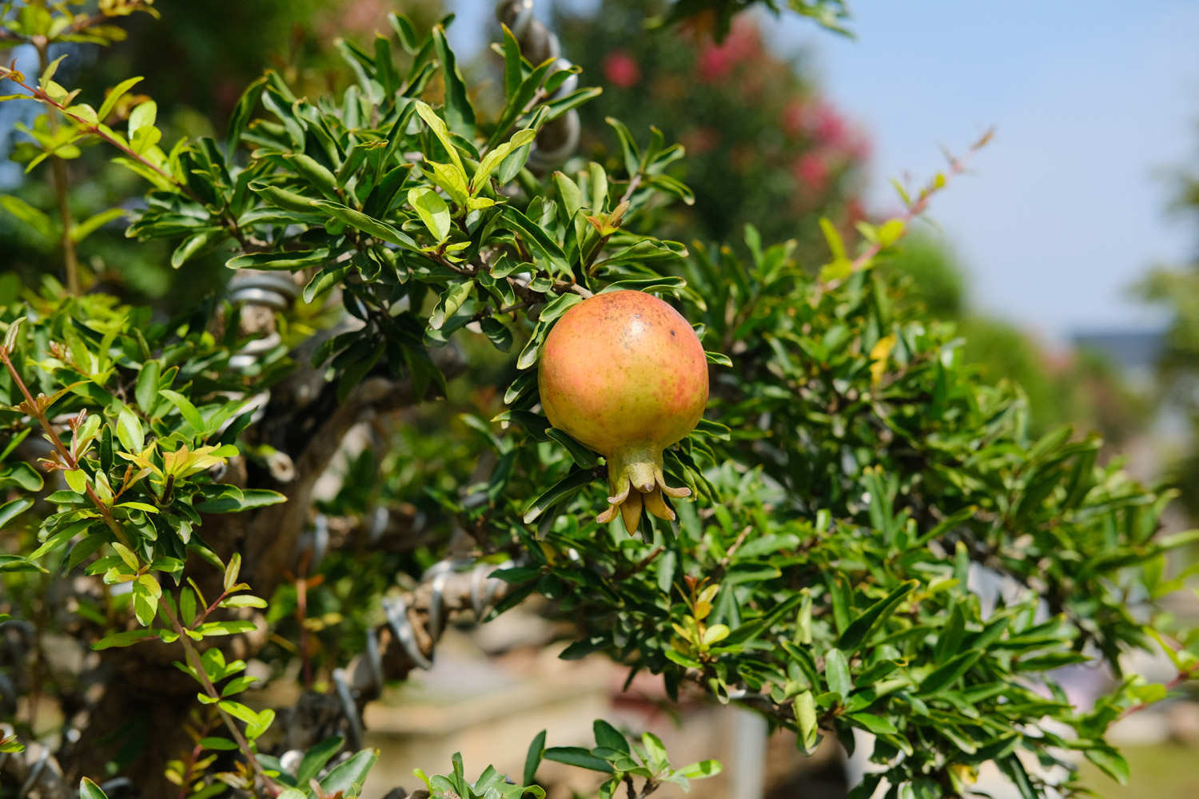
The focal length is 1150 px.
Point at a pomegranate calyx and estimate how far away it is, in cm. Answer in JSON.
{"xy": [638, 487], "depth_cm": 36.8}
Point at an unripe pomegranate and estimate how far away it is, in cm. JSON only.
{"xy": [626, 392], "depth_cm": 35.7}
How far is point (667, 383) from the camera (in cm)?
36.1
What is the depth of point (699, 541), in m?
0.487
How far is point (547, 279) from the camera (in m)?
0.394
